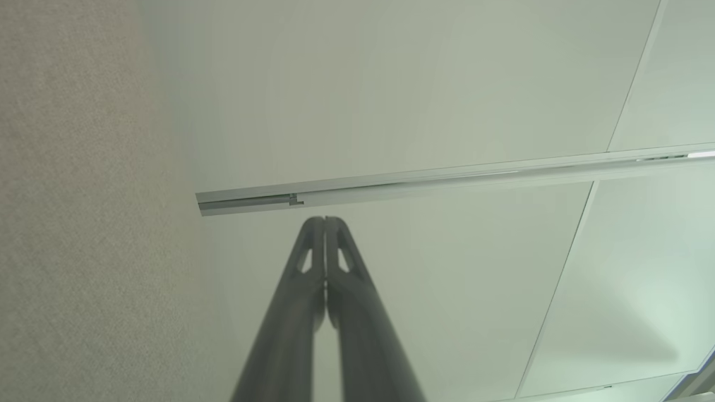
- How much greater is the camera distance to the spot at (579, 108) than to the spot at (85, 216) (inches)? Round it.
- Approx. 16 inches
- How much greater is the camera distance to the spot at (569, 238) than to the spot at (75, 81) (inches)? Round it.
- Approx. 23 inches
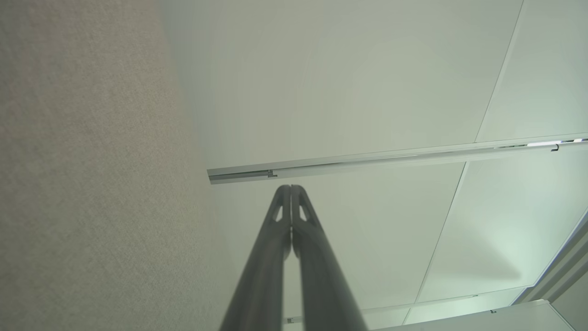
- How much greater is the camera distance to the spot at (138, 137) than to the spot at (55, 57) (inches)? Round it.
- Approx. 3 inches
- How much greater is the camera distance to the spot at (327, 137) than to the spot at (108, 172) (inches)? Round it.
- Approx. 19 inches
